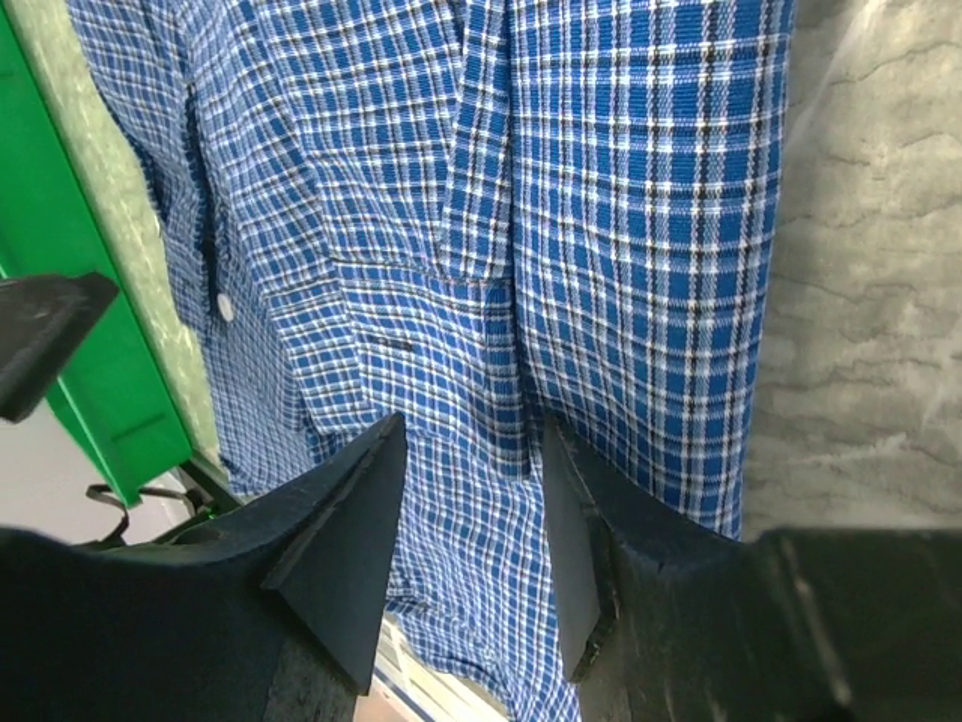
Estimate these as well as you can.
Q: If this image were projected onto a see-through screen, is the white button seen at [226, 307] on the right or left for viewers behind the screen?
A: right
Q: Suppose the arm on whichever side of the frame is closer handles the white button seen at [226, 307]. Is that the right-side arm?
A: no
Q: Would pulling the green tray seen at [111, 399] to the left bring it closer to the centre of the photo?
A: no
